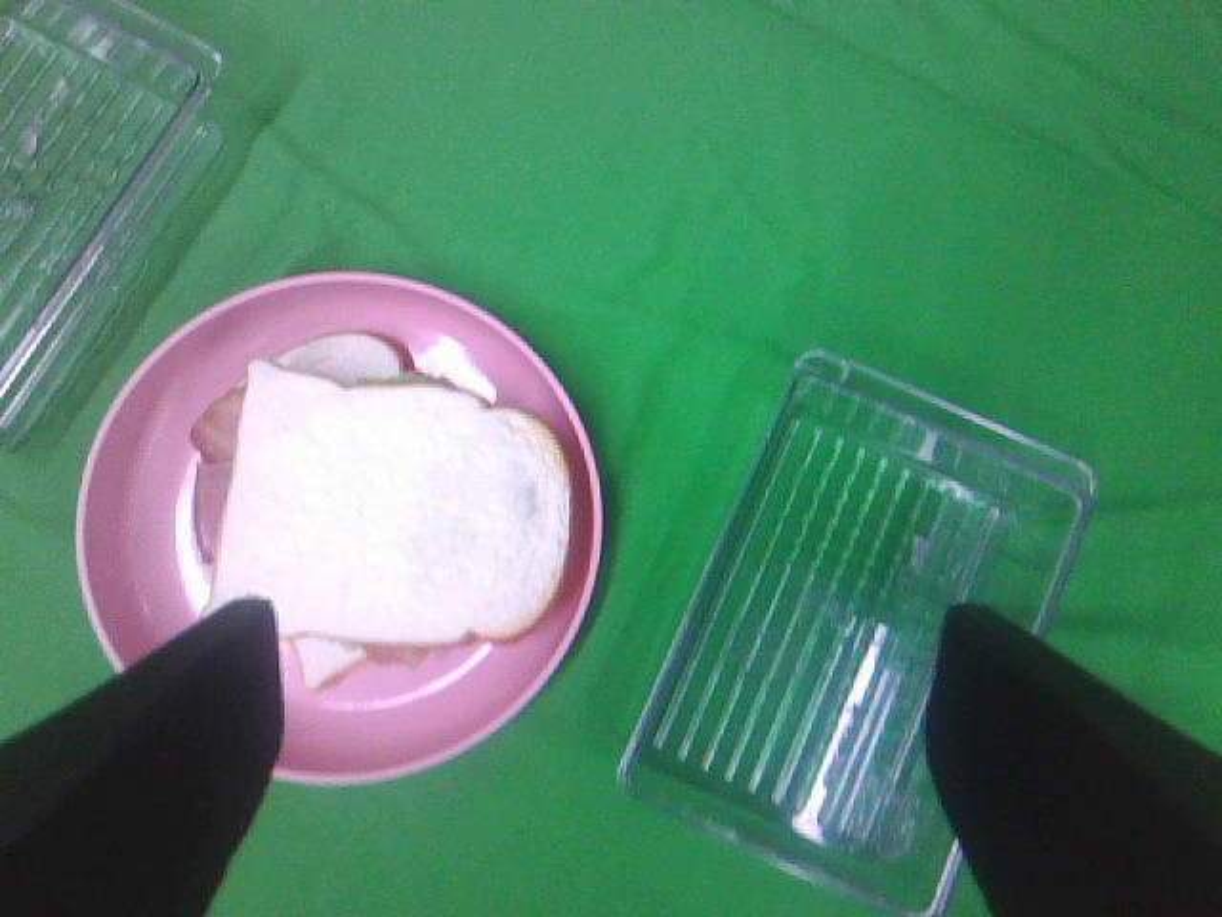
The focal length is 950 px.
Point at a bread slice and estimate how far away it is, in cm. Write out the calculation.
Position in the image: (396, 514)
Edge pixels: (229, 493), (567, 539)
Apparent size = √((567 - 229)² + (539 - 493)²) = 341 px
Actual size ≈ 12.8 cm
Depth = focal length · actual size / apparent size = 950 · 12.8 / 341 = 35.7 cm
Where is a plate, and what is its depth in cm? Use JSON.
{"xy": [388, 721], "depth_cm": 39.4}
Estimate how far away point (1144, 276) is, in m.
0.45
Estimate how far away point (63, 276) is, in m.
0.42
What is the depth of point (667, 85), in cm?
42.9
